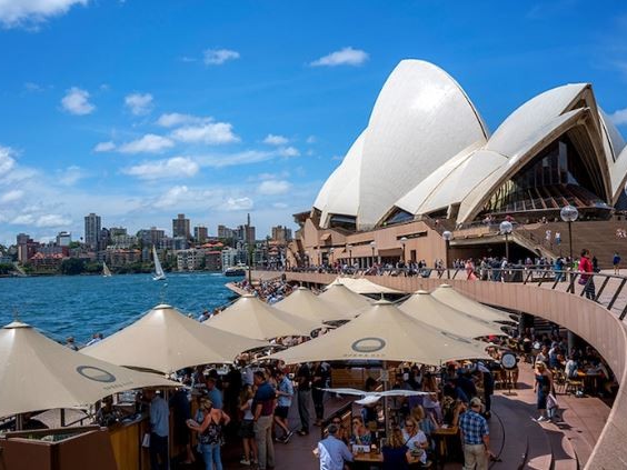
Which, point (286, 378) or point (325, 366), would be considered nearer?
point (286, 378)

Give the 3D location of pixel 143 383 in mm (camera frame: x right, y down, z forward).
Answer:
(-1840, 1617, 6884)

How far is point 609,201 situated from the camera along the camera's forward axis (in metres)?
44.5

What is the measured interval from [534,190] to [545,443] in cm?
3737

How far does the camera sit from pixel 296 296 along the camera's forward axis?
15.4 meters

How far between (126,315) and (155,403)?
152 ft

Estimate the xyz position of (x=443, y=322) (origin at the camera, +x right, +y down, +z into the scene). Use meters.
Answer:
(2.43, 1.65, 11.95)

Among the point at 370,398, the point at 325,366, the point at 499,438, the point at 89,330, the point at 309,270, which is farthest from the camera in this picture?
the point at 309,270

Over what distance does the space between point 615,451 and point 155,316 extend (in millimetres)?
6956

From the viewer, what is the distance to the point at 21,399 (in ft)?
19.6

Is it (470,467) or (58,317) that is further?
(58,317)

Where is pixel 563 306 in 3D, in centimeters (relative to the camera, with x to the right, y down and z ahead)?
(569, 162, 1450)

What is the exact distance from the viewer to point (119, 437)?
693 centimetres

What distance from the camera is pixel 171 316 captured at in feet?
30.8

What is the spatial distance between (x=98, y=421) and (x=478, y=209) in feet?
128

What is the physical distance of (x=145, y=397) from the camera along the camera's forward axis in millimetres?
8086

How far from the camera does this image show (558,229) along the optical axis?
1342 inches

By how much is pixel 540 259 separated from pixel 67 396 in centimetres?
2779

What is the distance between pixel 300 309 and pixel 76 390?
350 inches

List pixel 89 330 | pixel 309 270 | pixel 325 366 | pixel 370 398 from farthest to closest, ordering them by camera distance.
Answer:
pixel 309 270 → pixel 89 330 → pixel 325 366 → pixel 370 398

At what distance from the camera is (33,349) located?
654 centimetres

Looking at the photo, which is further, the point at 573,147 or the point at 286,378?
the point at 573,147

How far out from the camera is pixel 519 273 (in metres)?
19.6
